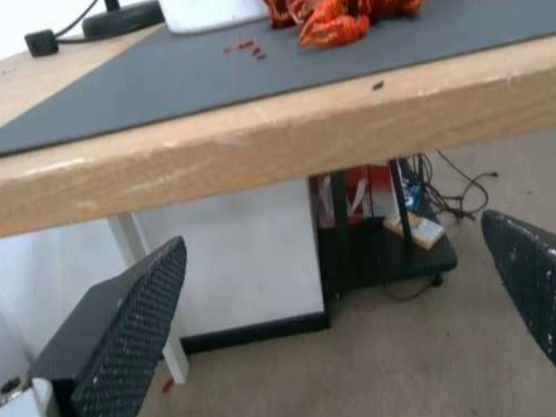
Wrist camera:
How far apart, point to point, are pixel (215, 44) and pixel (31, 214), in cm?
18.9 centimetres

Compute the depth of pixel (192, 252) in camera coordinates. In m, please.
1.040 metres

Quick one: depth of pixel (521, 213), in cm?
127.8 centimetres

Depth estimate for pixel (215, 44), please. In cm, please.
31.6 centimetres

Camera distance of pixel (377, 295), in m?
1.167 metres

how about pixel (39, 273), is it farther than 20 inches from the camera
yes

